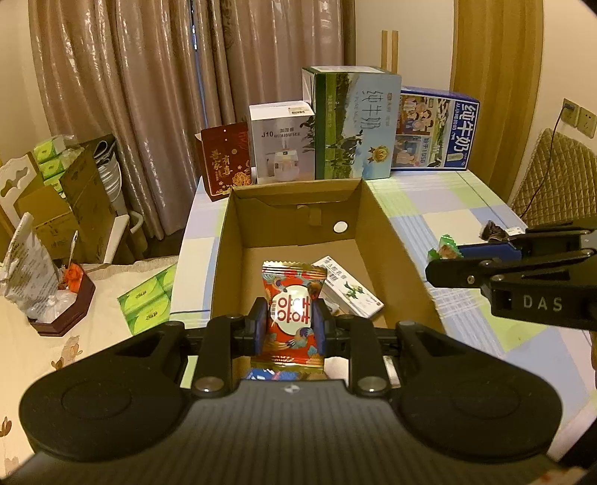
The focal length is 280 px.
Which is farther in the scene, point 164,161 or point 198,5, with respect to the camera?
point 164,161

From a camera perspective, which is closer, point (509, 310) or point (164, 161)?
point (509, 310)

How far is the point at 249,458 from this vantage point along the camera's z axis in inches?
1.50

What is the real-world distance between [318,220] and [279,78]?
1135 millimetres

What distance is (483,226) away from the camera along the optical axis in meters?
0.524

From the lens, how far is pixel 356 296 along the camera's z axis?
378mm

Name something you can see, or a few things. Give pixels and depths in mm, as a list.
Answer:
- box (377, 209): 381 mm
- red packet (293, 306): 150 mm

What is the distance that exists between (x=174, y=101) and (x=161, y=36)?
379 mm

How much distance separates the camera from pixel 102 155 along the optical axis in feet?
3.576

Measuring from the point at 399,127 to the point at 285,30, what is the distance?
934mm

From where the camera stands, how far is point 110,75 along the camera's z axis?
1026mm

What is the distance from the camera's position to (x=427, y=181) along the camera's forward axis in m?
0.669

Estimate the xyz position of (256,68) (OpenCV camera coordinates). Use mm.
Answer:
(-180, -864, 1242)

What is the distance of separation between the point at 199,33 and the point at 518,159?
1.570 meters

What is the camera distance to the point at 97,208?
39.50 inches

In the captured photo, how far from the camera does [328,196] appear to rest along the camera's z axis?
0.441 m

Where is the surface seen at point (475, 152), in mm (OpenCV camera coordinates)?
(655, -298, 802)

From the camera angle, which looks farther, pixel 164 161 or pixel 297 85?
pixel 164 161
